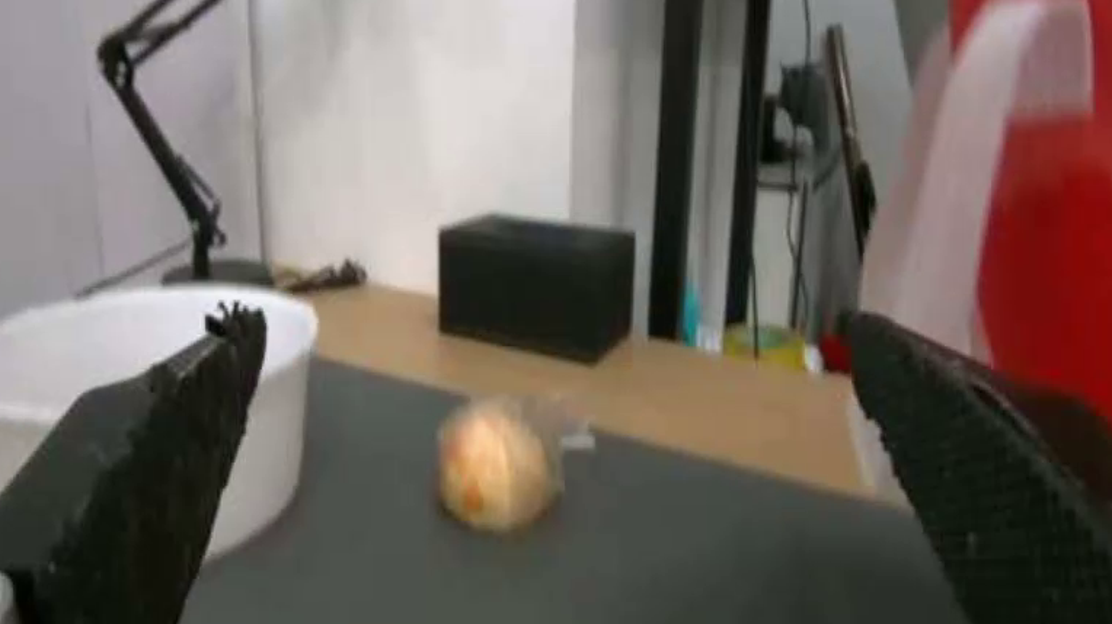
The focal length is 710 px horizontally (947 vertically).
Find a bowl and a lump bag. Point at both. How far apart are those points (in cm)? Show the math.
Bowl: pixel (73, 346), depth ≈ 53.3 cm
Lump bag: pixel (501, 467), depth ≈ 46.6 cm
Offset in the image plane ≈ 32.8 cm
Depth offset = 53.3 - 46.6 = 6.7 cm
Distance = √(offset in the image plane² + depth offset²) = √(32.8² + 6.7²) = 33.5 cm
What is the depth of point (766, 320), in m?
1.86
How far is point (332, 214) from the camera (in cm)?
107.5
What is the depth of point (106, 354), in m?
0.55
